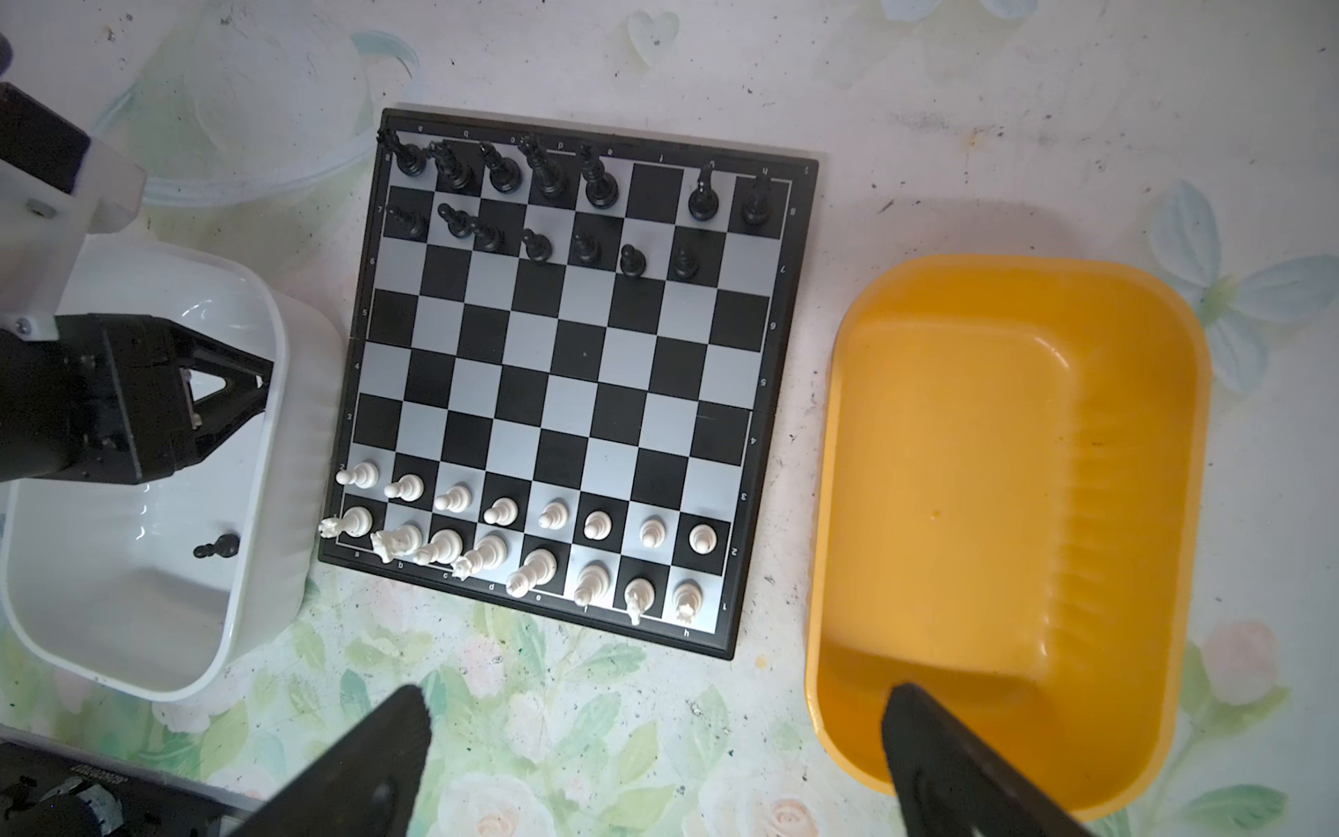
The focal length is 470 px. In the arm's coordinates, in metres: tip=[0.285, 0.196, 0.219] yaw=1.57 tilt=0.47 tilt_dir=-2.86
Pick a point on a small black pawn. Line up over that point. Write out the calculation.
Small black pawn: pixel (218, 547)
Going straight down, the gripper lands at: (696, 528)
Error right in the picture ≈ -0.331 m
Error up in the picture ≈ -0.019 m
Picture right, in the arm's axes = (cos(yaw), sin(yaw)) = (cos(1.57), sin(1.57)) = (0.001, 1.000)
Picture up, in the arm's axes = (-sin(yaw), cos(yaw)) = (-1.000, 0.001)
Move = error right * picture right + error up * picture up = -0.331 * (0.001, 1.000) + (-0.019) * (-1.000, 0.001) = (0.019, -0.331) m
Target = tip + move = (0.285, 0.196) + (0.019, -0.331) = (0.304, -0.135) m
Length of the move = sqrt(0.019^2 + (-0.331)^2) = 0.332 m
Lined up to begin with (within 0.02 m)? 0.332 >= 0.02, so no
